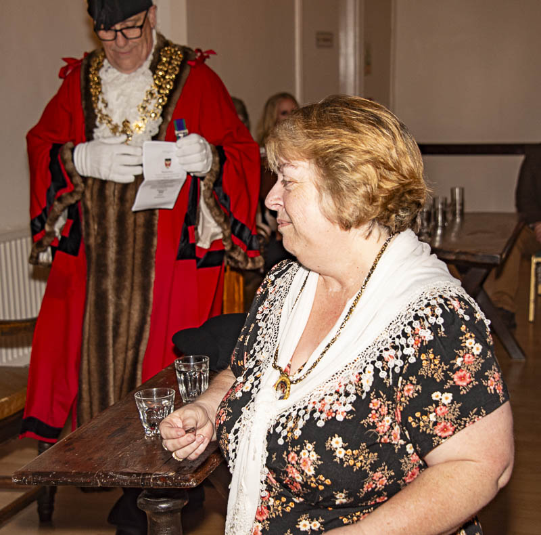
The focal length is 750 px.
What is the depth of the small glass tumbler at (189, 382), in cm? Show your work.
Opposite edges: (189, 355), (189, 402)
True span: about 11.0 cm
Apparent span = 402 - 355 = 47 px
Distance = focal length * true span / apparent span = 750 * 11.0 / 47 = 175.5 cm
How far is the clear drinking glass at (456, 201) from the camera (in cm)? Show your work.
Opposite edges: (457, 186), (457, 221)
True span: about 24.2 cm
Apparent span = 221 - 186 = 35 px
Distance = focal length * true span / apparent span = 750 * 24.2 / 35 = 518.6 cm
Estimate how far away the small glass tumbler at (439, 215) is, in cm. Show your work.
Opposite edges: (438, 196), (439, 229)
True span: about 20.7 cm
Apparent span = sqrt((439 - 438)^2 + (229 - 196)^2) = 33 px
Distance = focal length * true span / apparent span = 750 * 20.7 / 33 = 470.5 cm
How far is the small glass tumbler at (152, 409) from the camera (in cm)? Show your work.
Opposite edges: (154, 387), (154, 437)
True span: about 10.5 cm
Apparent span = 437 - 387 = 50 px
Distance = focal length * true span / apparent span = 750 * 10.5 / 50 = 157.5 cm
